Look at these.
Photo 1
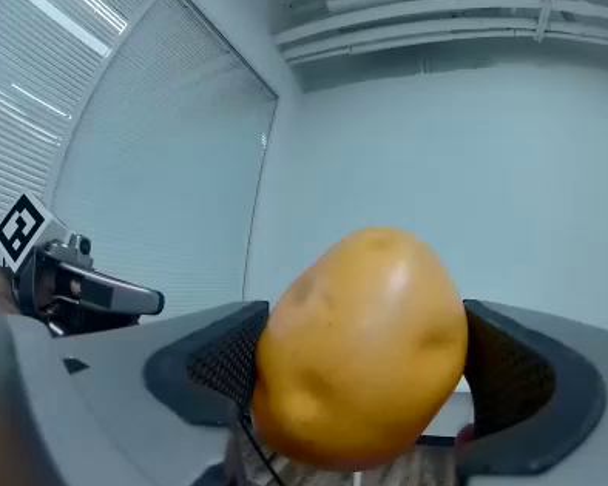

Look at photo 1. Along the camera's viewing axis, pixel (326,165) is 1.76m out.
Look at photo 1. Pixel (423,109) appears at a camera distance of 1.38m.
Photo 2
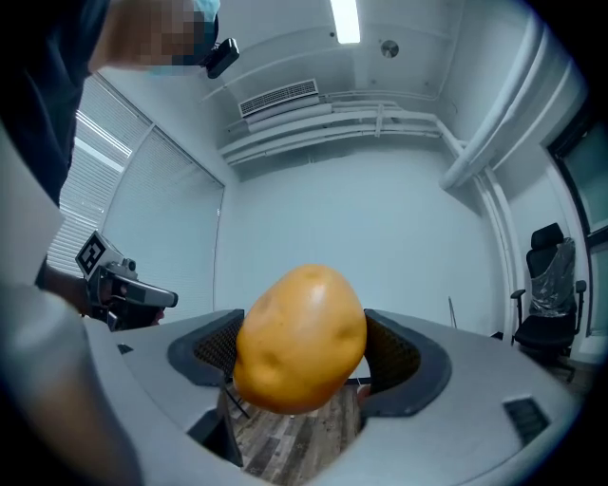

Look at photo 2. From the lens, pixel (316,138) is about 1.62m away.
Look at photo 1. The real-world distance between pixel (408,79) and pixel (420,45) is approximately 0.44m.
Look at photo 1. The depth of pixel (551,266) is 0.93m.
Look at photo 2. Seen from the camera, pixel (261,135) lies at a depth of 1.51m.
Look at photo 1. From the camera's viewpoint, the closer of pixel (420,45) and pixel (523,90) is pixel (523,90).
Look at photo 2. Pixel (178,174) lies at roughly 1.07m from the camera.
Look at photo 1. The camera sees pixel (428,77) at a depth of 1.36m.
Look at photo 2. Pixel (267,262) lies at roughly 1.66m from the camera.
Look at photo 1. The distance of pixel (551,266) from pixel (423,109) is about 1.42m.
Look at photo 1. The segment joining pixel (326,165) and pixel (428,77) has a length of 1.13m.
